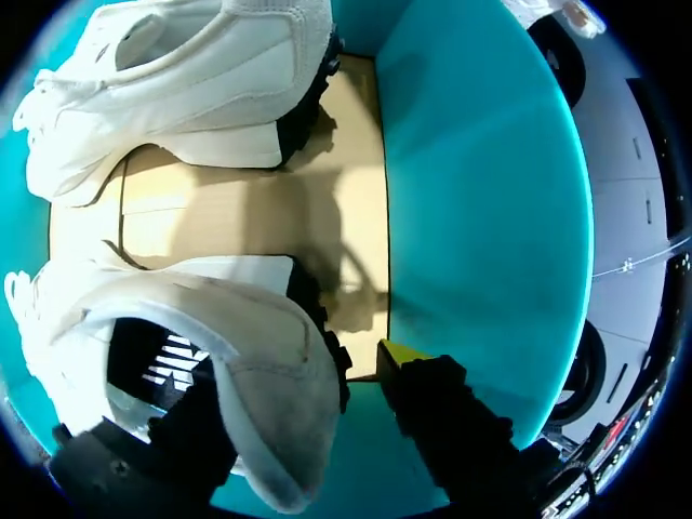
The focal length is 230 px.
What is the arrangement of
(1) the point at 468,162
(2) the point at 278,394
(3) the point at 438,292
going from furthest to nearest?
(3) the point at 438,292 → (1) the point at 468,162 → (2) the point at 278,394

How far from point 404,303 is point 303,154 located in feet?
0.402

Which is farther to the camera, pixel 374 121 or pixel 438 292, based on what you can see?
pixel 374 121

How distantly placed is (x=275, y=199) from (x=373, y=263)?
0.267ft

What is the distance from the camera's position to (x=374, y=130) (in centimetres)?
15.6

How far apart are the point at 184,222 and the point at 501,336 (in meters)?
0.189

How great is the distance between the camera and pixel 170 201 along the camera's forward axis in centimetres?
12.8

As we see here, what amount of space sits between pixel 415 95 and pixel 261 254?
0.469ft

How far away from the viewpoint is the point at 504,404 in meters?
0.057

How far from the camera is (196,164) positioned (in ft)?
0.423

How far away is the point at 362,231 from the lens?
15.9cm

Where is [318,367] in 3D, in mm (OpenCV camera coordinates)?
(-7, 39, 76)

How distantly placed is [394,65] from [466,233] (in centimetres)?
13.9

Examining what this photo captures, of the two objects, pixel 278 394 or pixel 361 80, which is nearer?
pixel 278 394

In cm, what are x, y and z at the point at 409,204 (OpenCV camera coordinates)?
(4.3, -3.3, 13.2)

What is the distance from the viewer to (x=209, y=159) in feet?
0.393

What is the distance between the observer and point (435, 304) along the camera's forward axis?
0.364 feet

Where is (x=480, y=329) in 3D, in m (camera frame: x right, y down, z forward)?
(0.058, 0.029, 0.078)

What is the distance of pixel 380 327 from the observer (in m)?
0.166

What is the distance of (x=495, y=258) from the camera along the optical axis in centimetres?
7.1

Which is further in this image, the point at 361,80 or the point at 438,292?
the point at 361,80

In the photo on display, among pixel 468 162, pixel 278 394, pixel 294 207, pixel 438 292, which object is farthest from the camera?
pixel 294 207

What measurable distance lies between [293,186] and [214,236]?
0.064m
